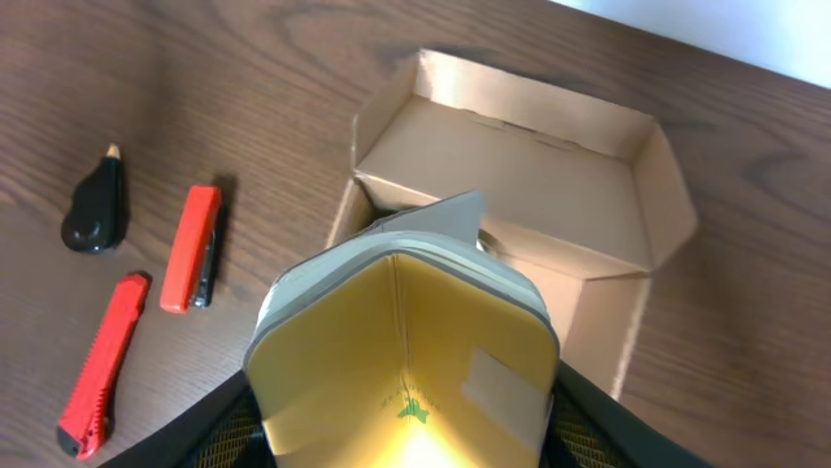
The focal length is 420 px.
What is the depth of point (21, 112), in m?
0.391
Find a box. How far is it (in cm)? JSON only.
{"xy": [465, 128], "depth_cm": 34.8}
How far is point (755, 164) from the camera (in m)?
0.356
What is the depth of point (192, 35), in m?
0.395
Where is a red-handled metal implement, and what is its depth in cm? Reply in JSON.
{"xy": [82, 424], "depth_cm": 33.3}
